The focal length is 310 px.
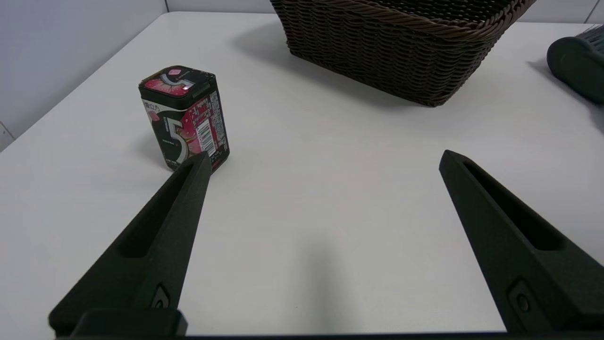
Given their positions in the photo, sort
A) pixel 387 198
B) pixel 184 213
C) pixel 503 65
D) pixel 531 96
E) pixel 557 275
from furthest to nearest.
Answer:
pixel 503 65, pixel 531 96, pixel 387 198, pixel 184 213, pixel 557 275

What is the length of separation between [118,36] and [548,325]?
57.5 centimetres

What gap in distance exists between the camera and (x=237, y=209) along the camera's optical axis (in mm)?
233

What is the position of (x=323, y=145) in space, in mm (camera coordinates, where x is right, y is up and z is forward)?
(17, 27, 294)

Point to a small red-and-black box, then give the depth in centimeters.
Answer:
[185, 118], 20.7 centimeters

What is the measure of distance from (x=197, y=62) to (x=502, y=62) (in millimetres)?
451

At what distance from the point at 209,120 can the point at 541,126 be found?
1.125ft

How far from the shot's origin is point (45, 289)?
184 millimetres

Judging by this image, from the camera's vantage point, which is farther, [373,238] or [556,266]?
[373,238]

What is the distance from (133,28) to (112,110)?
0.245 meters

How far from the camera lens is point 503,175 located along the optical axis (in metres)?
0.268

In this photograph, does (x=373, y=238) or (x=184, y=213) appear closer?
(x=184, y=213)

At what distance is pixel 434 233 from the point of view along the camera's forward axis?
220 mm

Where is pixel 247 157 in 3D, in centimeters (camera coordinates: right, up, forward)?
(-5.4, 1.5, 27.8)

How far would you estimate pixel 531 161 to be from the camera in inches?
11.14

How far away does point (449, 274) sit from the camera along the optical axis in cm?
19.6

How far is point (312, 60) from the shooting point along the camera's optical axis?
1.400 feet

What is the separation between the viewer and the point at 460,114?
13.46 inches
